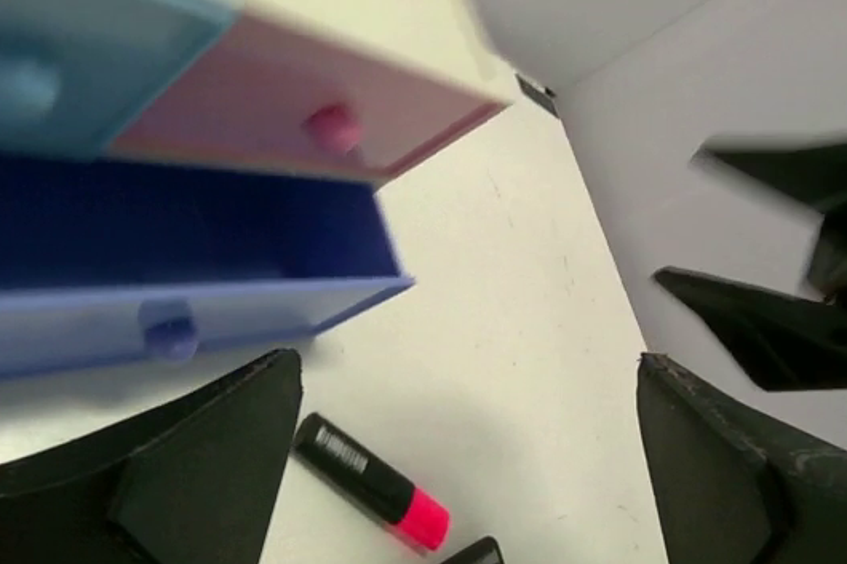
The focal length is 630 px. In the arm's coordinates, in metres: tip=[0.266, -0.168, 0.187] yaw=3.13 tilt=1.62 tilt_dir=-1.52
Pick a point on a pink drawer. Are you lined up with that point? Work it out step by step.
Pink drawer: at (242, 107)
Where the gripper would land if lowered straight down: (86, 544)
Gap right in the image ≈ -0.056 m (as if seen from straight overhead; perspective puts the point's pixel right of the landing spot)
Gap up in the image ≈ 0.104 m
Image right, in the arm's axes = (cos(yaw), sin(yaw)) = (cos(3.13), sin(3.13)) = (-1.000, 0.012)
Image up, in the arm's axes = (-sin(yaw), cos(yaw)) = (-0.012, -1.000)
Move = gap right × image right + gap up × image up = -0.056 × (-1.000, 0.012) + 0.104 × (-0.012, -1.000) = (0.055, -0.105) m
Goal = tip + move = (0.266, -0.168) + (0.055, -0.105) = (0.321, -0.273) m
Length of the move = √(0.055² + (-0.105)²) = 0.119 m
Lined up (within 0.02 m)? 0.119 ≥ 0.02, so no
